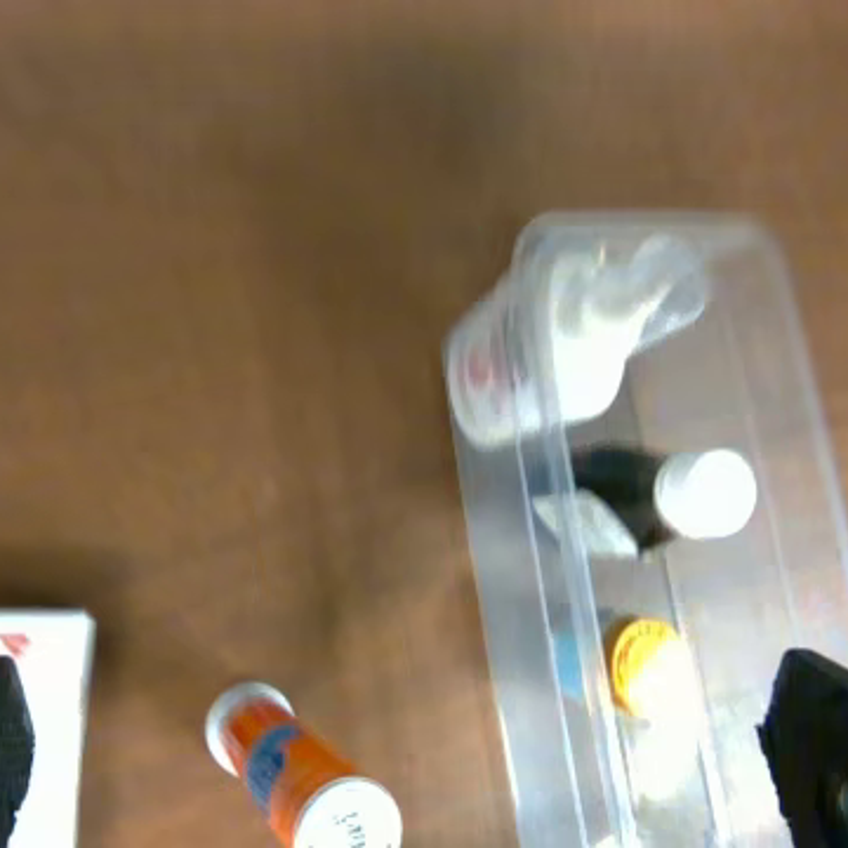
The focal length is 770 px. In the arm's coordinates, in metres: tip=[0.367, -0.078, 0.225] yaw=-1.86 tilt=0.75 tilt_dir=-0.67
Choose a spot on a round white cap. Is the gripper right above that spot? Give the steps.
Round white cap: at (368, 811)
Going straight down, the gripper lands at: (209, 632)
Offset right in the picture ≈ 0.028 m
Offset up in the picture ≈ -0.039 m
Picture right, in the arm's axes = (cos(yaw), sin(yaw)) = (cos(-1.86), sin(-1.86)) = (-0.285, -0.958)
Picture up, in the arm's axes = (-sin(yaw), cos(yaw)) = (0.958, -0.285)
Move = offset right × picture right + offset up × picture up = 0.028 × (-0.285, -0.958) + (-0.039) × (0.958, -0.285) = (-0.045, -0.016) m
New position = tip + move = (0.367, -0.078) + (-0.045, -0.016) = (0.322, -0.094) m
Length of the move = √((-0.045)² + (-0.016)²) = 0.048 m
Lined up (within 0.02 m)? 0.048 ≥ 0.02, so no
